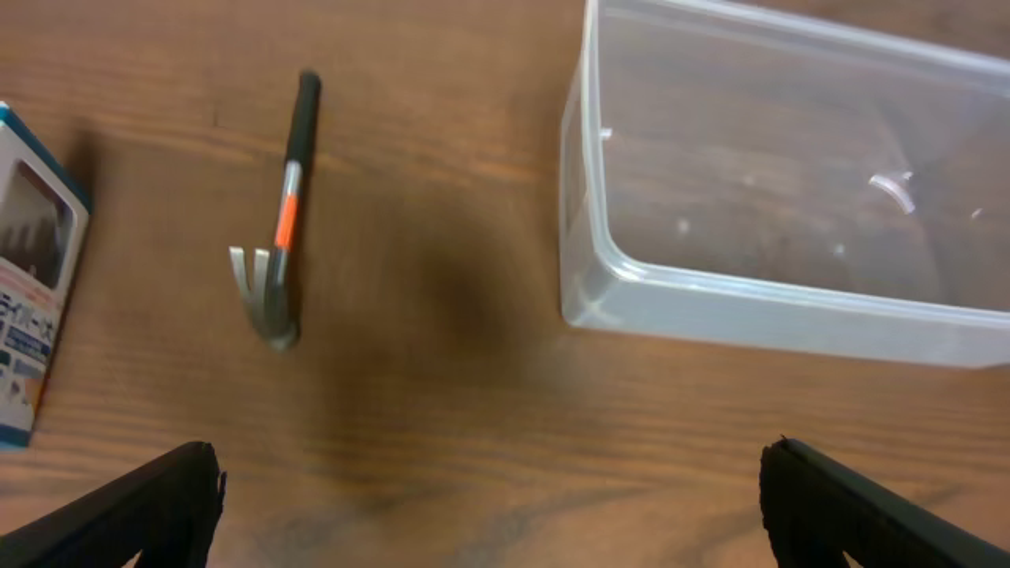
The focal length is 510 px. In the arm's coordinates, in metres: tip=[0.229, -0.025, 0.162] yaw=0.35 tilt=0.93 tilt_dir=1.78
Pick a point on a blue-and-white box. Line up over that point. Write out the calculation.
Blue-and-white box: at (24, 316)
Where the gripper would land: (437, 509)
Gap right in the picture: about -0.193 m
Gap up in the picture: about 0.075 m
Picture right, in the arm's axes = (cos(yaw), sin(yaw)) = (cos(0.35), sin(0.35)) = (0.939, 0.343)
Picture up, in the arm's axes = (-sin(yaw), cos(yaw)) = (-0.343, 0.939)
Move = gap right * picture right + gap up * picture up = -0.193 * (0.939, 0.343) + 0.075 * (-0.343, 0.939) = (-0.207, 0.004) m
Target = tip + move = (0.229, -0.025) + (-0.207, 0.004) = (0.022, -0.021) m
Distance to move = sqrt((-0.207)^2 + 0.004^2) = 0.207 m
Lined up before the move (within 0.02 m)? 0.207 >= 0.02, so no
